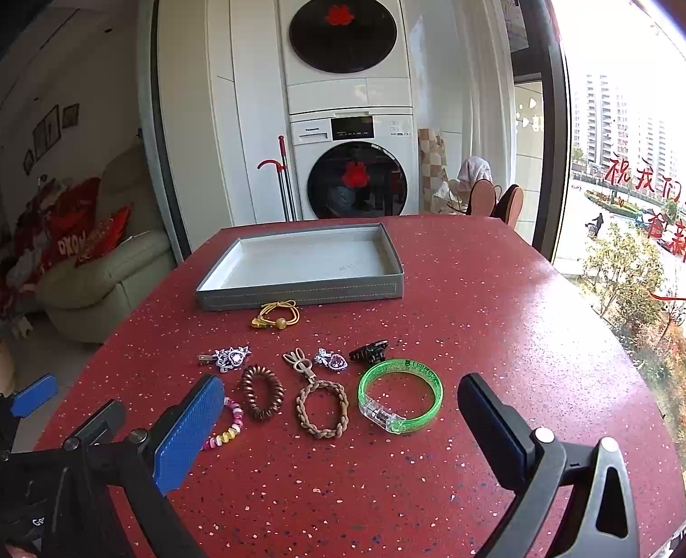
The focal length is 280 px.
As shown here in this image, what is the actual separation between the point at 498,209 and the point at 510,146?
0.35m

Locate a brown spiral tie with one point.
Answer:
[262, 392]

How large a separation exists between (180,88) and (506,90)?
135.5 centimetres

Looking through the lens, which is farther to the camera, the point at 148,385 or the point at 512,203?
the point at 512,203

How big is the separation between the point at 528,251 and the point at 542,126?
105.2 centimetres

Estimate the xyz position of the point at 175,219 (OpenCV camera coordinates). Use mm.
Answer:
(-792, -295, 1127)

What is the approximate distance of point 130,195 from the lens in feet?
4.13

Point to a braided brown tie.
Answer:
(322, 410)

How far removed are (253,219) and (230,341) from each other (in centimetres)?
123.2

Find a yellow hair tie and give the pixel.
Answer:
[276, 315]

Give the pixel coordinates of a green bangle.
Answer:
[400, 395]

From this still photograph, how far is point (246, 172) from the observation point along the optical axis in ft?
4.33

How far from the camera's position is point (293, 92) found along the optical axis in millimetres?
1096

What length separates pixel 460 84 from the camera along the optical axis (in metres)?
1.16

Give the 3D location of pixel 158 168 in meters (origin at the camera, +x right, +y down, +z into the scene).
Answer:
(-0.839, -0.523, 0.993)

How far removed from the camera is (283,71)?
105.2 centimetres

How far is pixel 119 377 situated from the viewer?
259 millimetres

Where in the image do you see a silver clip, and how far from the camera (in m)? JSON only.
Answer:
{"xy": [228, 357], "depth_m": 0.278}

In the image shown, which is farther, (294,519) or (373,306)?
(373,306)

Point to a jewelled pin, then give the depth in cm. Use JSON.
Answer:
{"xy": [331, 360], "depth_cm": 26.7}

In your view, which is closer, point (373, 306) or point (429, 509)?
point (429, 509)

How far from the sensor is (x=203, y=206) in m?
1.10

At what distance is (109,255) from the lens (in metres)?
0.86
